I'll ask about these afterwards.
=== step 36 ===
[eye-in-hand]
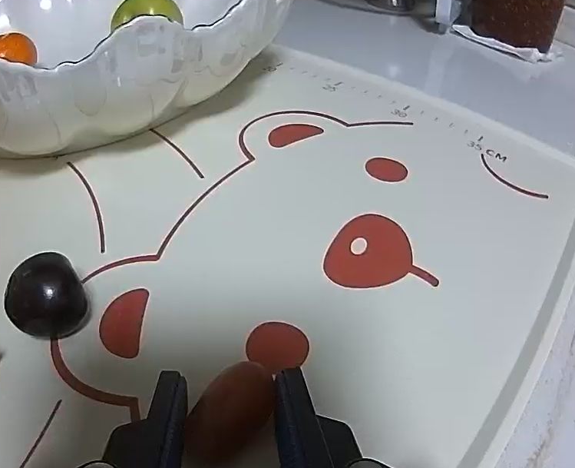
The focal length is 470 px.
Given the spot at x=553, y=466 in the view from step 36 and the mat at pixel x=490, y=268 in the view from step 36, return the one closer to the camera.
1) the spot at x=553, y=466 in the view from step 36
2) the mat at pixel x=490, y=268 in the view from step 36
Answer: 1)
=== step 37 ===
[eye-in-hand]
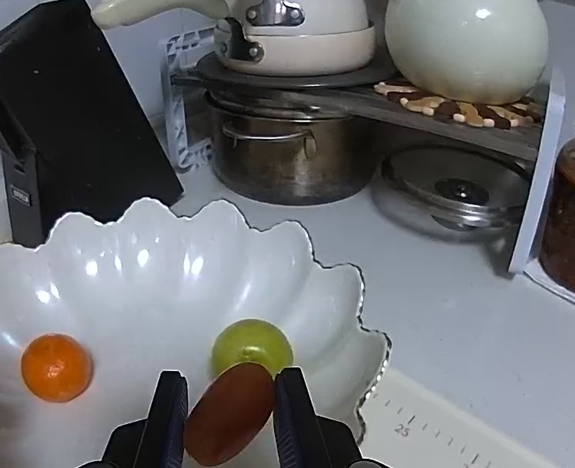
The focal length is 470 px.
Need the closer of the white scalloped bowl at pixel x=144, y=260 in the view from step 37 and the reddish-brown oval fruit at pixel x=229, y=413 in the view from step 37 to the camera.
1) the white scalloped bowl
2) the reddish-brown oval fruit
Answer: 2)
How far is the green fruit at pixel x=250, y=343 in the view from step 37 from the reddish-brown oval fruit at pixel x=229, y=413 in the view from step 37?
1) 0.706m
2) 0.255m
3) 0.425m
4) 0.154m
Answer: 4)
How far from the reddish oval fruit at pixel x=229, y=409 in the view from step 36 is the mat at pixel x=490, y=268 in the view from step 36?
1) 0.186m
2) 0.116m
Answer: 2)
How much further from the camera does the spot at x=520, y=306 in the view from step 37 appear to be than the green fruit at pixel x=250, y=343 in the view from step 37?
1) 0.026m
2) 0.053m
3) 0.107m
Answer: 3)
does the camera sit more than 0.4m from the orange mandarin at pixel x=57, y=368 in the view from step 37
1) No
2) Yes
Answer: 1)
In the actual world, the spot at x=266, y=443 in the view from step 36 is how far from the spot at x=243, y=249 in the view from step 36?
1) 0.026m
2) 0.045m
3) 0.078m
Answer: 3)
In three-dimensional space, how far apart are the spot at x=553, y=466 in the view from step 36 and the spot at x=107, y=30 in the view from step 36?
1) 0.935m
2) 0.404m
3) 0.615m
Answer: 2)
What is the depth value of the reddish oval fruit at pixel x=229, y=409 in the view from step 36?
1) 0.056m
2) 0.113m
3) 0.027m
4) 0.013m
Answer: 2)
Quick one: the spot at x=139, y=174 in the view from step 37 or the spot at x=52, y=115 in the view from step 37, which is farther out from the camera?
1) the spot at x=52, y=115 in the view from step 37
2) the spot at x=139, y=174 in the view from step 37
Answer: 2)
